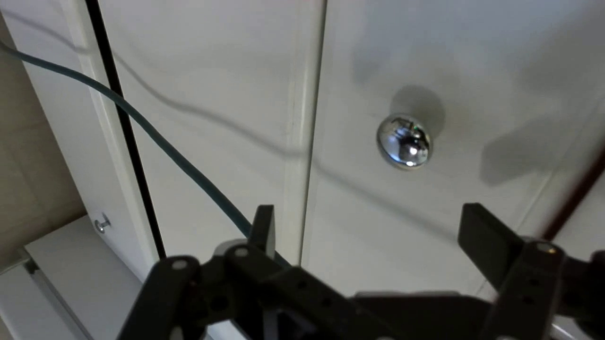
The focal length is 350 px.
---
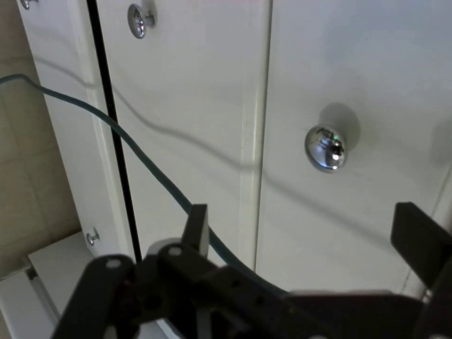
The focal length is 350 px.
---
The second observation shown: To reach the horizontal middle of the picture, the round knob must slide left.
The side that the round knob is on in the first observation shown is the right.
